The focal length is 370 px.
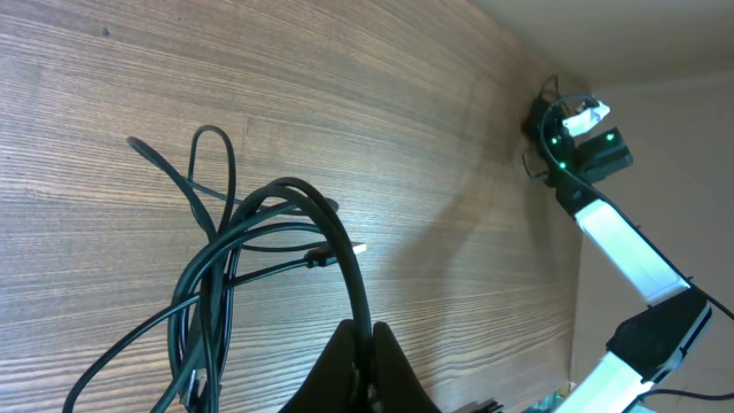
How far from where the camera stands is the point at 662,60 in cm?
78.8

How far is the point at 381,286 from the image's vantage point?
0.52 m

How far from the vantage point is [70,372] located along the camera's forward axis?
0.986 feet

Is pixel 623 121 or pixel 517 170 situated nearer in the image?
pixel 517 170

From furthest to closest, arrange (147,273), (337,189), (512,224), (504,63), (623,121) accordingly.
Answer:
1. (623,121)
2. (512,224)
3. (504,63)
4. (337,189)
5. (147,273)

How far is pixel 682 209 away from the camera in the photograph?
2.759 feet

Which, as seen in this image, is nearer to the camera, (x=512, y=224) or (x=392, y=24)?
(x=392, y=24)

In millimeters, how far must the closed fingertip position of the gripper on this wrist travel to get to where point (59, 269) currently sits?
315

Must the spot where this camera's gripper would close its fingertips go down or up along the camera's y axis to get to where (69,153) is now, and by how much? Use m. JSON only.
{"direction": "up", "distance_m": 0.077}

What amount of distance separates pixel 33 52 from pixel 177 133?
4.35 inches

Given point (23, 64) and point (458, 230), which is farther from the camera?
point (458, 230)

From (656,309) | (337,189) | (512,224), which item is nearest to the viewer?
(337,189)

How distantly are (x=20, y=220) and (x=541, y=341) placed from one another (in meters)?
0.94

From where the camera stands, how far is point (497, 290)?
72.7 cm

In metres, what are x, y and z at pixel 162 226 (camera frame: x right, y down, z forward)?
(-0.189, 0.017, 0.340)

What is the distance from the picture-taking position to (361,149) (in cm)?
48.8

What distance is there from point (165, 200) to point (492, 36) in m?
0.61

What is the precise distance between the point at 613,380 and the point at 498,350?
9.89 inches

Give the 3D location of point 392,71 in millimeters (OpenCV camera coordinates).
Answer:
(35, -189, 516)

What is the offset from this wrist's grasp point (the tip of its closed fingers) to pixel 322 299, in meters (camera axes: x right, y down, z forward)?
(-0.055, 0.080, 0.365)

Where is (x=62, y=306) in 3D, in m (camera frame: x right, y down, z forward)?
(-0.245, 0.080, 0.295)

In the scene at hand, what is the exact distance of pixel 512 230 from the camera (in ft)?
2.47

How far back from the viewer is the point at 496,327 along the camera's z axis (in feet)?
2.40

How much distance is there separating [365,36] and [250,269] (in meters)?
0.33

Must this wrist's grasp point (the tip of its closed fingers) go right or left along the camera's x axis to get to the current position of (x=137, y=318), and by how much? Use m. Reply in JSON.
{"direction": "left", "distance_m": 0.205}

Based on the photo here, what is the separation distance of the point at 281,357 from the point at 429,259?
0.888 feet

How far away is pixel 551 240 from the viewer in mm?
874
